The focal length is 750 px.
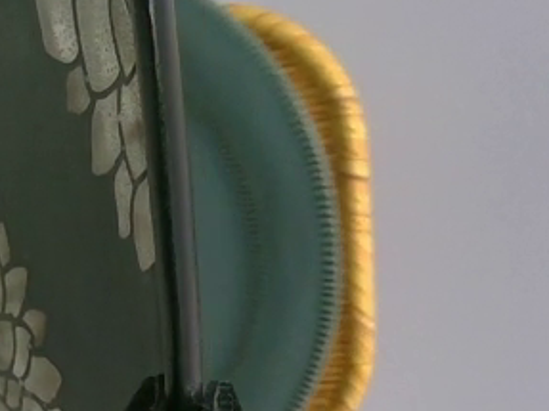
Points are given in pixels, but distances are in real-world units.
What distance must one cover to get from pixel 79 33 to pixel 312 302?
12.4 centimetres

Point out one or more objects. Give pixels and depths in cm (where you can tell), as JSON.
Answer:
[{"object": "orange-tan plate", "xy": [351, 228]}, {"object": "teal plate", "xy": [251, 209], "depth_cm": 25.0}]

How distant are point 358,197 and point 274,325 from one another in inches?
3.01

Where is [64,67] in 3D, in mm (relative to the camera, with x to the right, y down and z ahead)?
(-43, -28, 154)

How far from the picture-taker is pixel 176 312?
0.426ft

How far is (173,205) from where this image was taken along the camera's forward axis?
0.130m

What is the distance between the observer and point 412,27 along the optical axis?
14.00 inches

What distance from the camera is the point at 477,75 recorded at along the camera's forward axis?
344 millimetres

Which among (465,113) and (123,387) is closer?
(123,387)

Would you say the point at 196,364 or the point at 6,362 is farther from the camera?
the point at 6,362

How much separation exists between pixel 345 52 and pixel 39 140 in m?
0.228

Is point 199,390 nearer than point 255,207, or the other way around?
point 199,390

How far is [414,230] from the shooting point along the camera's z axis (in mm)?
358

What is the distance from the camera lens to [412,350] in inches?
14.17

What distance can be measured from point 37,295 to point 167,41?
3.05 inches

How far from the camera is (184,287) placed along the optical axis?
0.130 metres

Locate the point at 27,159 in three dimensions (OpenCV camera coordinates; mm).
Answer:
(-56, -10, 169)

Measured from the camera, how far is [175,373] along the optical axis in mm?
130
